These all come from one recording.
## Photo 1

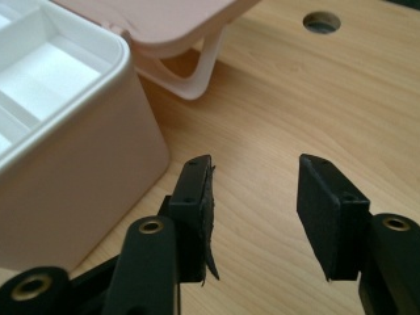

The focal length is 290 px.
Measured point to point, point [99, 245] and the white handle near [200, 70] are 0.179 m apart.
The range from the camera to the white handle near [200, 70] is 0.261 m.
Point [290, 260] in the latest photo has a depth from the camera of 0.226 m.
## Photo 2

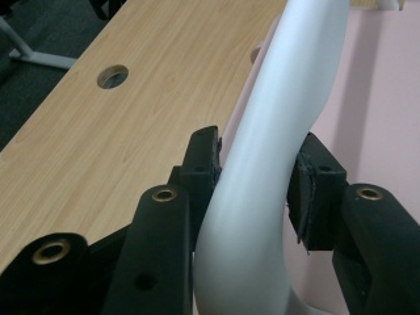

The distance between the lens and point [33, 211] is 0.346 m.
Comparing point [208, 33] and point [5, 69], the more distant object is point [5, 69].
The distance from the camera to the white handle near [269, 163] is 0.088 m.
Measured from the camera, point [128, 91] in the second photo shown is 0.415 m away.
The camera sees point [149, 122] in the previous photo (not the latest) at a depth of 0.225 m.
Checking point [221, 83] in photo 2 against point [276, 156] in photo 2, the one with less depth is point [276, 156] in photo 2.
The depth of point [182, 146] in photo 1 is 0.297 m.
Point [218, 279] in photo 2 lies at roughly 0.078 m from the camera.
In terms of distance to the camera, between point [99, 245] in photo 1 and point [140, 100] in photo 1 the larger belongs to point [99, 245] in photo 1.
